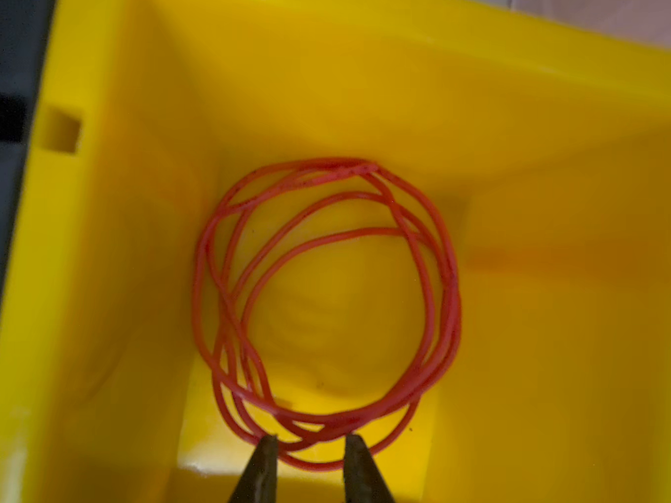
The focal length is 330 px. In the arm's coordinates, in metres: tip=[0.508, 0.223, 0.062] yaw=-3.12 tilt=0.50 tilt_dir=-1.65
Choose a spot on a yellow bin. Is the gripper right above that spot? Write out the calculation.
Yellow bin: at (571, 140)
Spot straight below the gripper: (305, 436)
Error right in the image: about 0.064 m
Error up in the image: about 0.079 m
Image right, in the arm's axes = (cos(yaw), sin(yaw)) = (cos(-3.12), sin(-3.12)) = (-1.000, -0.022)
Image up, in the arm's axes = (-sin(yaw), cos(yaw)) = (0.022, -1.000)
Move = error right * image right + error up * image up = 0.064 * (-1.000, -0.022) + 0.079 * (0.022, -1.000) = (-0.062, -0.080) m
Target = tip + move = (0.508, 0.223) + (-0.062, -0.080) = (0.446, 0.143) m
Distance to move = sqrt((-0.062)^2 + (-0.080)^2) = 0.101 m
Lined up (within 0.02 m)? 0.101 >= 0.02, so no
